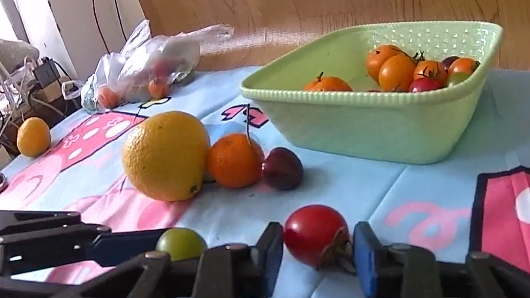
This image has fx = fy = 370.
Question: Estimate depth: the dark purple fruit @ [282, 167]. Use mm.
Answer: approximately 222 millimetres

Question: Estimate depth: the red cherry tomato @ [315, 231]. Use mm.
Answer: approximately 138 millimetres

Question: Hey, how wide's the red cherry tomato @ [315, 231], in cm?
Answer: approximately 2.6 centimetres

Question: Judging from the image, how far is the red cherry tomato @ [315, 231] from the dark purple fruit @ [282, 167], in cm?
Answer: approximately 8.8 centimetres

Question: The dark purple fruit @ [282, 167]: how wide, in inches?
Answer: approximately 1.0 inches

